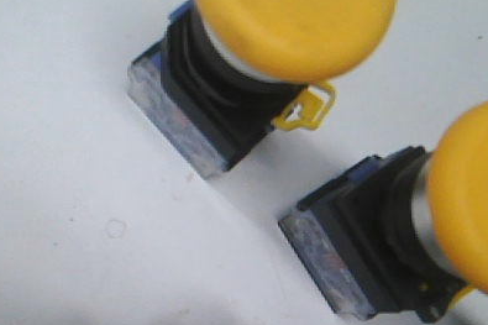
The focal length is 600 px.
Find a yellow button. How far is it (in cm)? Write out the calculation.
Position in the image: (302, 27)
Edge pixels: (210, 27), (387, 27)
Size in the image = 387 − 210 = 177 px
Actual size ≈ 3.2 cm
Depth = focal length × actual size ÷ size in the image = 600 × 3.2 ÷ 177 = 10.8 cm
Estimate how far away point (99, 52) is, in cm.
17.0
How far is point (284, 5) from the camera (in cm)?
10.2
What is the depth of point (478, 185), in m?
0.107
